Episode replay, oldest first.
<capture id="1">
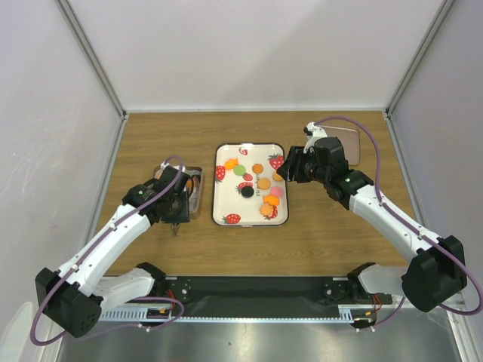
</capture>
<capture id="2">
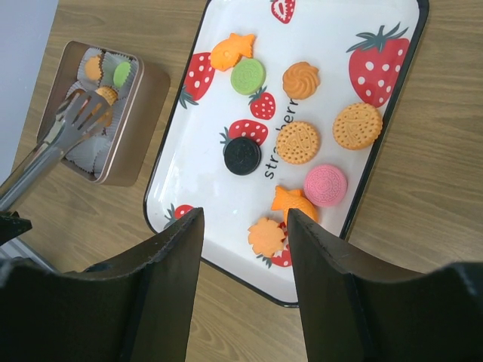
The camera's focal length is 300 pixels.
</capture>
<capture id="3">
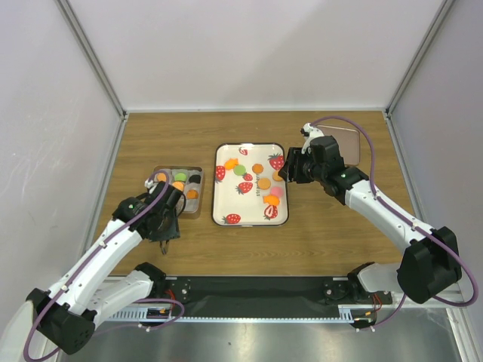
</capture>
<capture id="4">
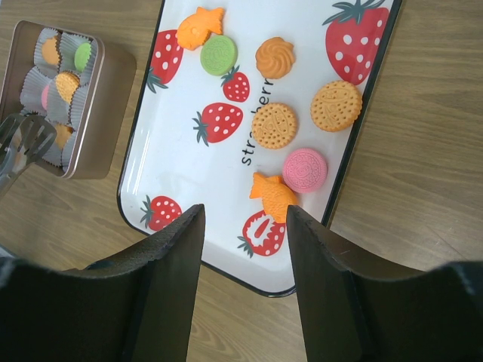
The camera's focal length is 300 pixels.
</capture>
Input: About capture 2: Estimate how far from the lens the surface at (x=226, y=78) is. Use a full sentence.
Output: The surface at (x=226, y=78) has a depth from the camera of 37.8 cm.
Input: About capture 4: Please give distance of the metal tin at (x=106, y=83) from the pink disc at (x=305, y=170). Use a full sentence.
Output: The vector from the metal tin at (x=106, y=83) to the pink disc at (x=305, y=170) has a length of 26.5 cm.
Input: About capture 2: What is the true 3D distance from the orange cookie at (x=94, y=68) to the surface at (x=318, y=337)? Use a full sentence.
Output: The distance from the orange cookie at (x=94, y=68) to the surface at (x=318, y=337) is 51.5 cm.
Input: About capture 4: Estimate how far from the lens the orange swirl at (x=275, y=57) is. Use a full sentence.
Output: In camera coordinates, the orange swirl at (x=275, y=57) has a depth of 29.7 cm.
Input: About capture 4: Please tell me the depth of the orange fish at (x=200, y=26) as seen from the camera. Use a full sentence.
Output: From where the picture was taken, the orange fish at (x=200, y=26) is about 33.1 cm away.
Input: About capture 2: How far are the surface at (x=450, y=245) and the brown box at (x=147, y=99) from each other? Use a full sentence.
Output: Measured in 3D, the distance from the surface at (x=450, y=245) to the brown box at (x=147, y=99) is 38.7 cm.
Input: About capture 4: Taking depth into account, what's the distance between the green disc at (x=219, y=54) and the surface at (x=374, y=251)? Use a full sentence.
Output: As the crow flies, the green disc at (x=219, y=54) to the surface at (x=374, y=251) is 26.2 cm.
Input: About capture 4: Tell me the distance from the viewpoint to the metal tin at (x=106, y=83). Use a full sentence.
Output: Looking through the camera, the metal tin at (x=106, y=83) is about 36.0 cm away.
